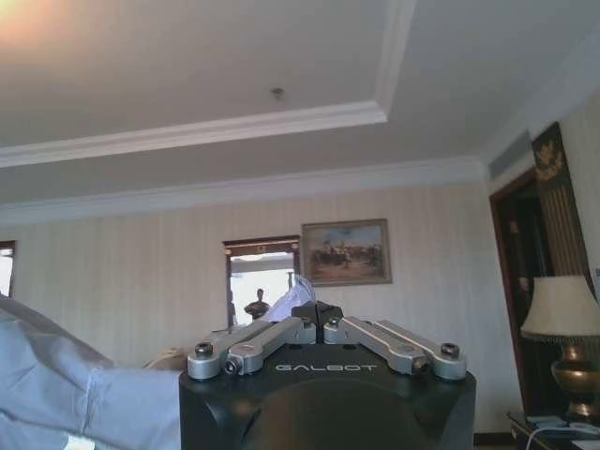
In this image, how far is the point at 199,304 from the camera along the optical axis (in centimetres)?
360.6

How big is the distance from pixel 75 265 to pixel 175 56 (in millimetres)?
2830

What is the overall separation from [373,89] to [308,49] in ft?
2.109

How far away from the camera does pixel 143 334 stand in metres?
3.624

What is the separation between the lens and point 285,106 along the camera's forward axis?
8.572ft

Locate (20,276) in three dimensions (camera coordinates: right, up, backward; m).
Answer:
(-2.972, -0.528, -3.927)

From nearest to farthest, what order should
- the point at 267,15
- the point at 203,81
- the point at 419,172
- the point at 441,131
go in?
the point at 267,15 → the point at 203,81 → the point at 441,131 → the point at 419,172

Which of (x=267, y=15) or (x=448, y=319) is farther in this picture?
(x=448, y=319)

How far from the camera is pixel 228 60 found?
2.071m

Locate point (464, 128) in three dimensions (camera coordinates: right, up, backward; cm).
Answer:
(134.1, 78.0, -289.0)

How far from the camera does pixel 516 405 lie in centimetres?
307.2

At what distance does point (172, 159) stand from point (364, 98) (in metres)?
1.649

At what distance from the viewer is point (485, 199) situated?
3.432m

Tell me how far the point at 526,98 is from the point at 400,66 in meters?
1.091

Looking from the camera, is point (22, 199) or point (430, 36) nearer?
point (430, 36)

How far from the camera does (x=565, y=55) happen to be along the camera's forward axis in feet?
6.674

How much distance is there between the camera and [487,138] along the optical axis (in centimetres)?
310.8

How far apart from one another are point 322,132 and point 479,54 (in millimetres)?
1156

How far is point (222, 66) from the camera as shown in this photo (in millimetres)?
2117

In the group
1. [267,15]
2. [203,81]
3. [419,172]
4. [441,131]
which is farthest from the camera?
[419,172]

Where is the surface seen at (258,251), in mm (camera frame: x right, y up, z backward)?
(-360, -238, -3581)

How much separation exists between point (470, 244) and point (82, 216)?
3.976 m

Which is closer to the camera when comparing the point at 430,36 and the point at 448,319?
the point at 430,36
